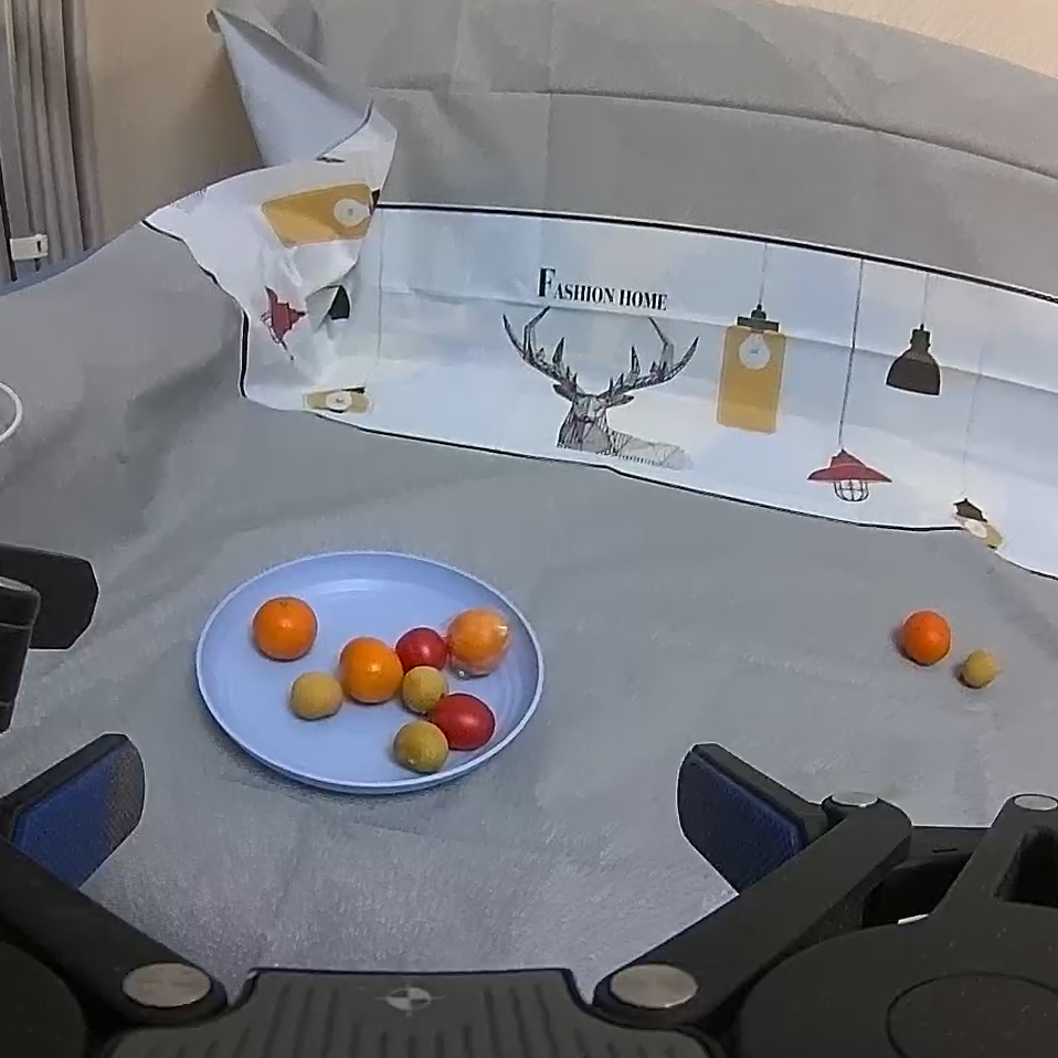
Taking x to grow rightward, would the offset dx = x_object - x_centre for the small yellow fruit at [318, 696] be positive or negative? Answer: Negative
If I pad the canvas so the orange at [282, 621] ends up centred, which side needs the extra padding, right or left? Answer: Left
